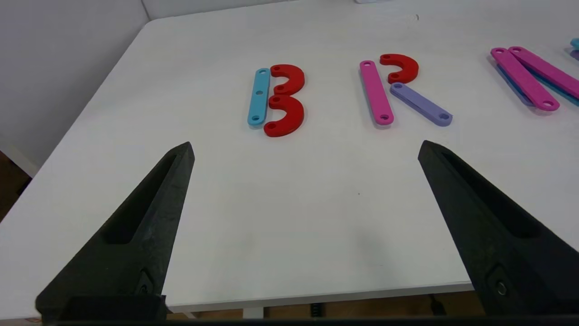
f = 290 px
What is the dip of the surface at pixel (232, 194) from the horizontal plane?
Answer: 0°
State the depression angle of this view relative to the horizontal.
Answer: 48°
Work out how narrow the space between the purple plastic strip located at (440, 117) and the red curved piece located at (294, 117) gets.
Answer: 104 millimeters
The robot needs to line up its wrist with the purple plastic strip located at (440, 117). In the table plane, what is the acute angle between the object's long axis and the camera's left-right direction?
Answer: 61°
